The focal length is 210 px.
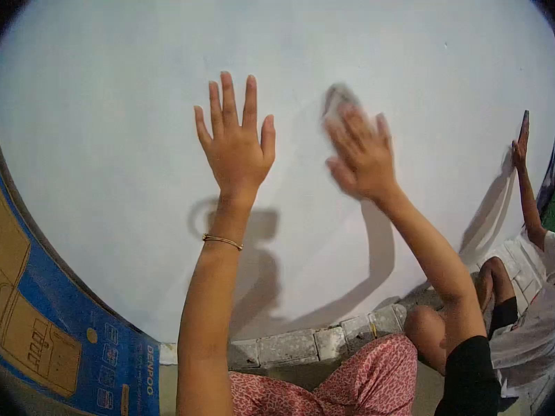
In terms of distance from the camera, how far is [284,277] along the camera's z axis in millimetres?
482

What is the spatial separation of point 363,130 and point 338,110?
0.05m

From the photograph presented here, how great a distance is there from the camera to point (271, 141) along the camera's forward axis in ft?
0.89

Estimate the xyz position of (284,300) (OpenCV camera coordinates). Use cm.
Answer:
(1.9, 25.2, 54.2)

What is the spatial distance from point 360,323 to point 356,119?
701 millimetres

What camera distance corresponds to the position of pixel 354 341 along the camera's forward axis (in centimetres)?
61.2

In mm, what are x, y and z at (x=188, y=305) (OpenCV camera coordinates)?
(-112, 123, 232)

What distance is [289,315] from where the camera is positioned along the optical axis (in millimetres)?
597

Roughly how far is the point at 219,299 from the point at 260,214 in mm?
168

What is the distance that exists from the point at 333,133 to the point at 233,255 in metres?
0.22

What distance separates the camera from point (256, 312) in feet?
1.82

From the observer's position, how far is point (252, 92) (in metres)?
0.24

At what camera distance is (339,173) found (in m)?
0.31

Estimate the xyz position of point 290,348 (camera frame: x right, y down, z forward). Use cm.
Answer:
(4.5, 50.0, 64.0)

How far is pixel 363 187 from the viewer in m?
0.31

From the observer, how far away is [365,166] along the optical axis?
0.956 ft
